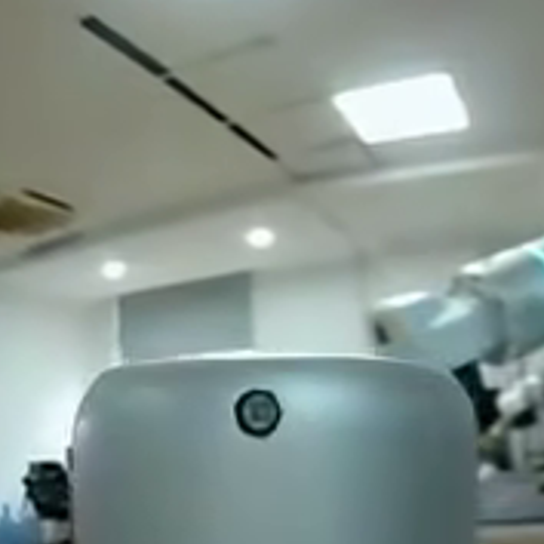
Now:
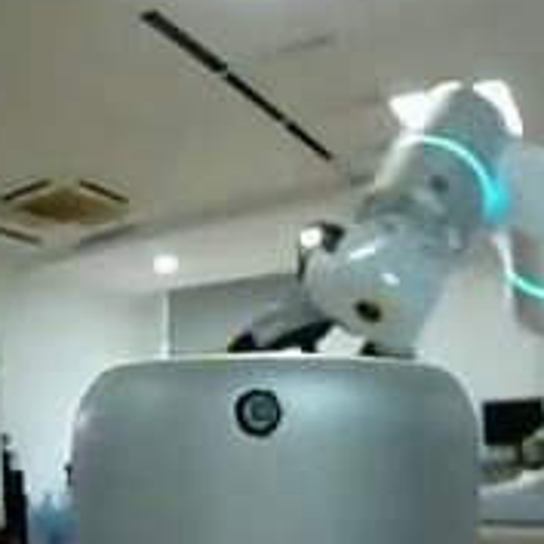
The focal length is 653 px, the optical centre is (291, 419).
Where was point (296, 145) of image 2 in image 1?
[240, 146]
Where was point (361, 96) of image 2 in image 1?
[303, 95]
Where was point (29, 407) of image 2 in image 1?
out of view
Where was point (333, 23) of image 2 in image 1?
[273, 22]
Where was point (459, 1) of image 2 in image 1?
out of view
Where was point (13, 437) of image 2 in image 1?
out of view
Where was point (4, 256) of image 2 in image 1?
out of view
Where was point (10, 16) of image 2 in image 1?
out of view
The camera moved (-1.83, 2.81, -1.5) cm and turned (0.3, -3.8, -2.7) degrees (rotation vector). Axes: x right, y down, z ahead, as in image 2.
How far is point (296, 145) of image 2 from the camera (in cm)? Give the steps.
Same point in image 1: (240, 146)
Lens distortion: too large to triangulate
Depth by eye ~ 356.0 cm
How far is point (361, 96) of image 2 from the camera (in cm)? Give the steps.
Same point in image 1: (303, 95)
Lens distortion: too large to triangulate
Depth by eye ~ 299.0 cm
